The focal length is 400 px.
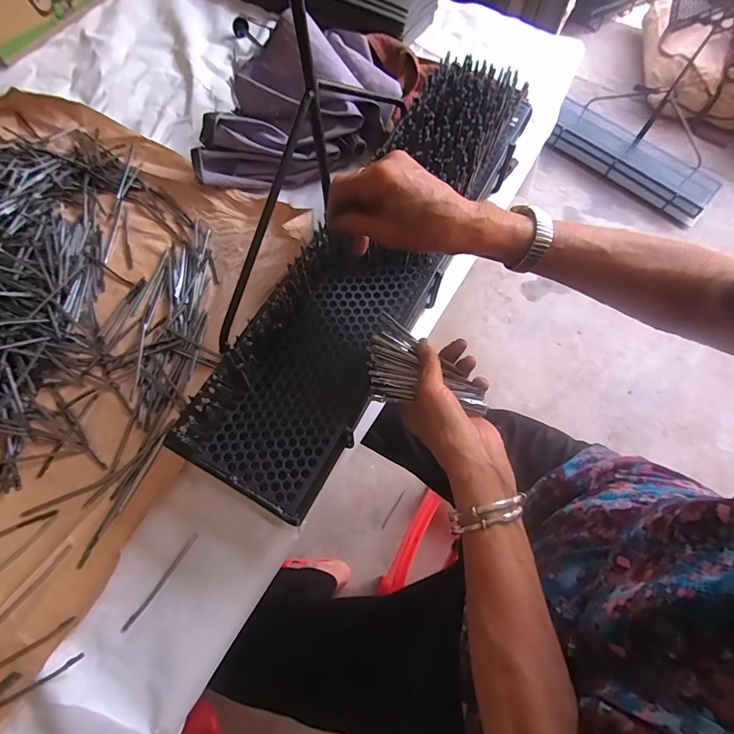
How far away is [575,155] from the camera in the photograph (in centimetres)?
138.3

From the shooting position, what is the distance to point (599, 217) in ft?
4.454

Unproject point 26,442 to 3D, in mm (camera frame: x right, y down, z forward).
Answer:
(-383, 85, 454)

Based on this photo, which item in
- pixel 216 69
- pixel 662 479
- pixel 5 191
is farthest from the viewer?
pixel 216 69

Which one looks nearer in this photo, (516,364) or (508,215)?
(508,215)

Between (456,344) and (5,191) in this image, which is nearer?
(456,344)

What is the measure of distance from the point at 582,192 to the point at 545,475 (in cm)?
124.9

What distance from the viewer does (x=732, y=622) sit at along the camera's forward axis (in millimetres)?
217

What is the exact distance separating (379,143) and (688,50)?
61.71 inches

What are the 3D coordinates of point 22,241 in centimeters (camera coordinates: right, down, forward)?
(-44.6, -16.2, 52.3)

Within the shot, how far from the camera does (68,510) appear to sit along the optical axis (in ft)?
1.417

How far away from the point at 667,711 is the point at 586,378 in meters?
1.031

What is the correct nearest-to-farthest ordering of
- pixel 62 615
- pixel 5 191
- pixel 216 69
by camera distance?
pixel 62 615, pixel 5 191, pixel 216 69

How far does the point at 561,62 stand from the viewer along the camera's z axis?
778 mm

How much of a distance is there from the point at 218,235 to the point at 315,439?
13.57 inches

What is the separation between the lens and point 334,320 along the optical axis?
42.5 centimetres

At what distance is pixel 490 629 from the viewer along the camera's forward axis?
278mm

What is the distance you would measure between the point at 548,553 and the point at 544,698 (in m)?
0.150

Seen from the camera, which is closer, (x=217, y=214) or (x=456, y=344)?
(x=456, y=344)

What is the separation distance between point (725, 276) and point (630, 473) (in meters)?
0.216

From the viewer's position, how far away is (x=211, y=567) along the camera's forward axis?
417 millimetres

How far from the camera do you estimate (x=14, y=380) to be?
0.468m

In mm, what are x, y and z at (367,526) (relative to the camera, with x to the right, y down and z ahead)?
(2, 386, 983)
